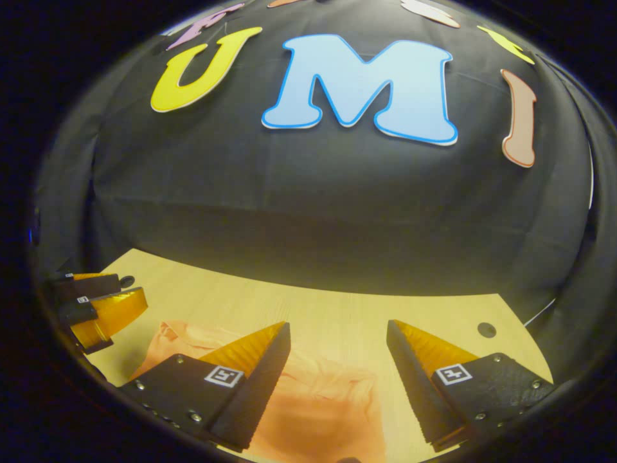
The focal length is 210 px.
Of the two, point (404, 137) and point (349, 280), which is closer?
point (404, 137)

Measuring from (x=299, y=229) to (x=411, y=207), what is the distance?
0.21 meters

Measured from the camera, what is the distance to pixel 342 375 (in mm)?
219

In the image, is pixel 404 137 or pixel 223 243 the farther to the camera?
pixel 223 243

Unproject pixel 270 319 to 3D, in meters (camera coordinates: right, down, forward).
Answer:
(-0.073, 0.174, 0.331)

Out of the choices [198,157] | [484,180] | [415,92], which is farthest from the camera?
[198,157]

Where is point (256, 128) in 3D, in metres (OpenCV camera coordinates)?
(-0.102, -0.211, 0.322)

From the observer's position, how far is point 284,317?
0.34 metres

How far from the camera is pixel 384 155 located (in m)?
0.30

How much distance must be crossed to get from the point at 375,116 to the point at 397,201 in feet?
0.58

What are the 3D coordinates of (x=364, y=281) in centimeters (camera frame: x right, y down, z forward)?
(11.3, 11.7, 40.0)

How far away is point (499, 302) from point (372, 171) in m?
0.50

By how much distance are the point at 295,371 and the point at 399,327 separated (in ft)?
0.66

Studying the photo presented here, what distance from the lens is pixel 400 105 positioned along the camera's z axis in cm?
26.3

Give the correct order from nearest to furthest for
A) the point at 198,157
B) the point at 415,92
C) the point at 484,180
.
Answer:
the point at 415,92
the point at 484,180
the point at 198,157

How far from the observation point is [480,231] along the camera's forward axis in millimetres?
317

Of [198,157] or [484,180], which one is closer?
[484,180]

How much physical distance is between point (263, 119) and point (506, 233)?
22.69 inches

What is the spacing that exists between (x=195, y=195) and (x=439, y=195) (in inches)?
18.90

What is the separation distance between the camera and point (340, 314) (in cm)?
35.1

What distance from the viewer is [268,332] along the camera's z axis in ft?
0.40

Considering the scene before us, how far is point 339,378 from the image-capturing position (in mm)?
214

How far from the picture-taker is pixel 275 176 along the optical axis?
1.138 ft
